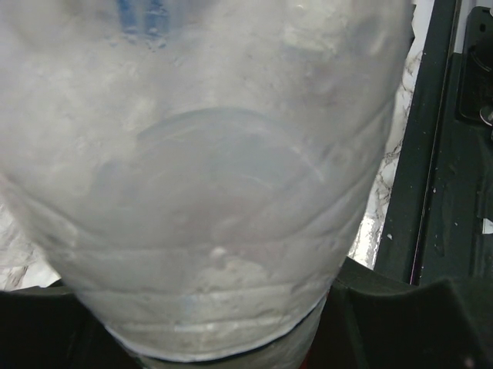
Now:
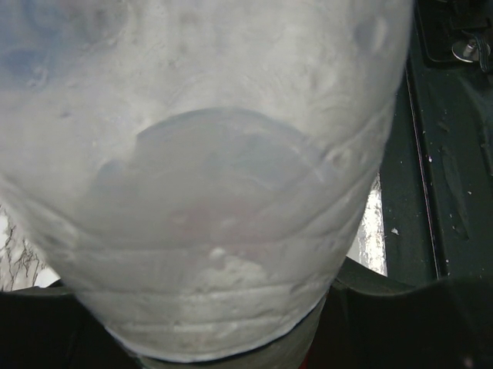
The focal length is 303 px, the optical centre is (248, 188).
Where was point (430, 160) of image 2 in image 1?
[434, 191]
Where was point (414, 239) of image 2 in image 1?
[403, 245]
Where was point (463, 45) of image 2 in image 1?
[489, 110]
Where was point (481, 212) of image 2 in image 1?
[459, 240]
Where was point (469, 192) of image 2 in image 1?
[456, 223]
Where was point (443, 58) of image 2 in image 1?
[471, 115]
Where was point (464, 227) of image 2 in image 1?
[442, 247]
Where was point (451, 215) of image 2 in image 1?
[436, 236]
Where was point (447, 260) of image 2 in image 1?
[422, 267]
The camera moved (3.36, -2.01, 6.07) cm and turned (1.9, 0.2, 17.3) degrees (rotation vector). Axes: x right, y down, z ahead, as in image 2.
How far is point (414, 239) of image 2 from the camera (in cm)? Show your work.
In image 1: (403, 245)
Lens distortion: small
With the camera's turn undone = (403, 245) rotated by (-1.9, -0.2, -17.3) degrees = (414, 206)
Disparity in y = 206 - 239 = -33 px
Pixels from centre = 206 - 188 = 18 px
Depth = (focal length * move down - pixels from centre * move ahead) / disparity = (303 * (-2.01) - 18 * 6.07) / (-33) = (-609.03 - 109.26) / (-33) = -718.29 / (-33) = 21.8 cm
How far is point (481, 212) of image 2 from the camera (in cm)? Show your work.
In image 1: (459, 240)
Lens distortion: small
With the camera's turn undone = (459, 240) rotated by (-1.9, -0.2, -17.3) degrees = (465, 185)
Disparity in y = 185 - 212 = -27 px
Pixels from centre = 185 - 188 = -3 px
Depth = (focal length * move down - pixels from centre * move ahead) / disparity = (303 * (-2.01) - (-3) * 6.07) / (-27) = (-609.03 - (-18.21)) / (-27) = -590.82 / (-27) = 21.9 cm
